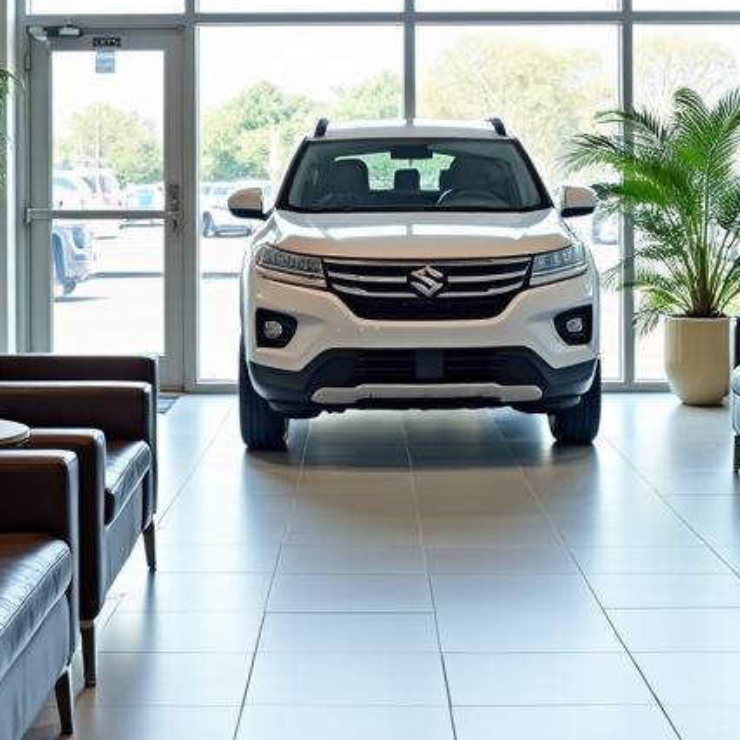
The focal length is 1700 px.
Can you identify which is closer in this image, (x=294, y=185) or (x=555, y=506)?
(x=555, y=506)

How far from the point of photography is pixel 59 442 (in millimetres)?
4290

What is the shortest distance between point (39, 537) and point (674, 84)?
6.97m

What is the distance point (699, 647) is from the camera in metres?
4.46

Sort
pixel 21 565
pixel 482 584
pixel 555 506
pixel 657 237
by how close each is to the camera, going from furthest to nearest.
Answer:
pixel 657 237, pixel 555 506, pixel 482 584, pixel 21 565

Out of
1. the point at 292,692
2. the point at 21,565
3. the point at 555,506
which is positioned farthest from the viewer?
the point at 555,506

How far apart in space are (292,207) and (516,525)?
2344mm

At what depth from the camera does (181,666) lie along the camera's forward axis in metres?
4.32

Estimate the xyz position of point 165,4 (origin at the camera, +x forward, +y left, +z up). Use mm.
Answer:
(10010, 1222, 2183)

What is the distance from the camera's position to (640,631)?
15.1 feet

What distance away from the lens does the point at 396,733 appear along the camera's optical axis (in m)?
3.77

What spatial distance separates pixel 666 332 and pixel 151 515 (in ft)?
15.4

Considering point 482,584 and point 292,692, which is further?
point 482,584

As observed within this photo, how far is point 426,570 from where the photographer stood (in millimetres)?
5325

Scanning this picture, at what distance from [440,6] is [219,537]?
197 inches

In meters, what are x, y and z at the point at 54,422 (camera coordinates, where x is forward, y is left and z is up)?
(5.17, 0.95, -0.15)

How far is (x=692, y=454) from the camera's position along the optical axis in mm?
7674

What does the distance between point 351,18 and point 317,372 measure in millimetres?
3526

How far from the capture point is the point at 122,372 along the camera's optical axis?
565cm

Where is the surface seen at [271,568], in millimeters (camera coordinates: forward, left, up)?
(5368, 303, -611)

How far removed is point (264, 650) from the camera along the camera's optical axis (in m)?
4.45

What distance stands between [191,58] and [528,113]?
203 cm

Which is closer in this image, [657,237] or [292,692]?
[292,692]
